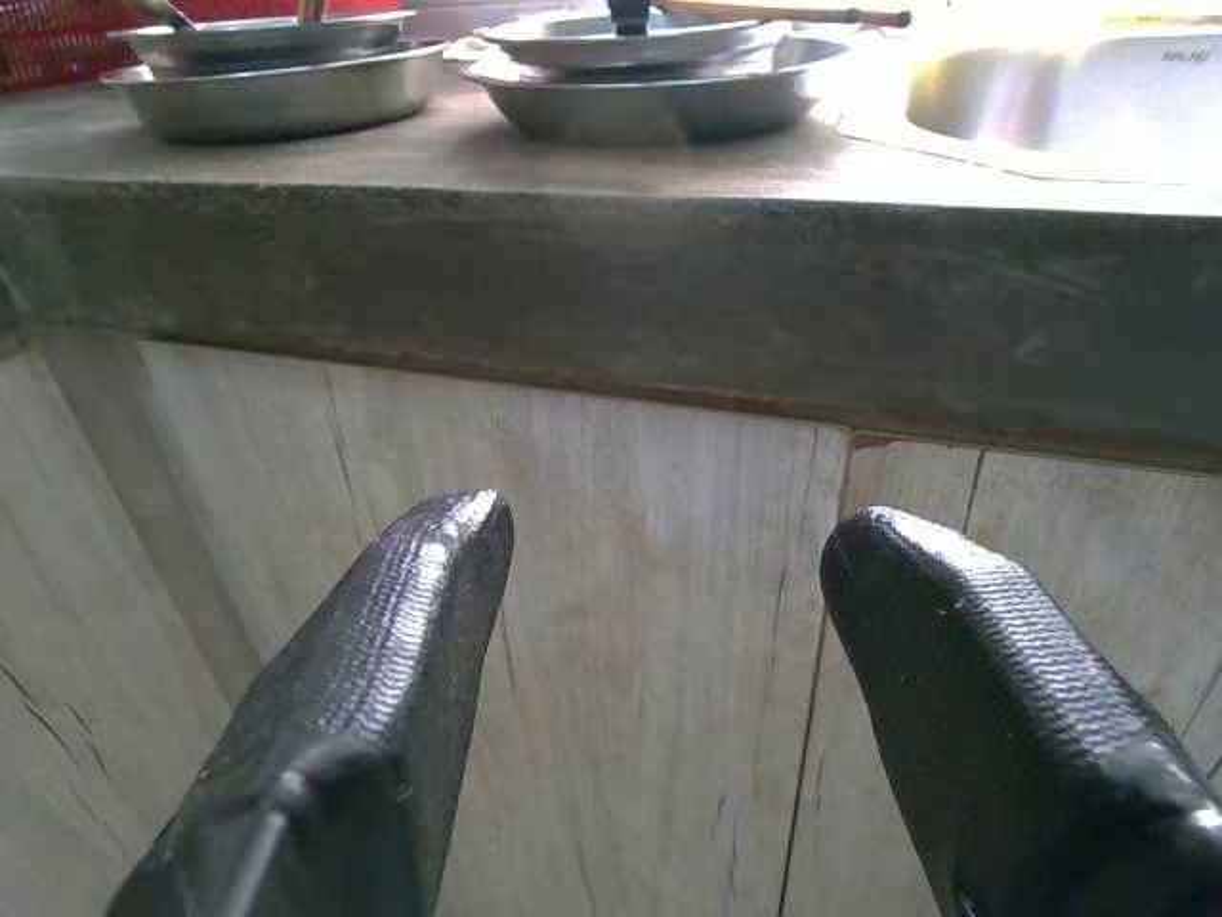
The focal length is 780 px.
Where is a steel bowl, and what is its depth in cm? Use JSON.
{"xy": [384, 86], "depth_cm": 41.6}
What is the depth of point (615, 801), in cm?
55.3
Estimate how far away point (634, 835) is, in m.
0.574
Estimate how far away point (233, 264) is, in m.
0.350
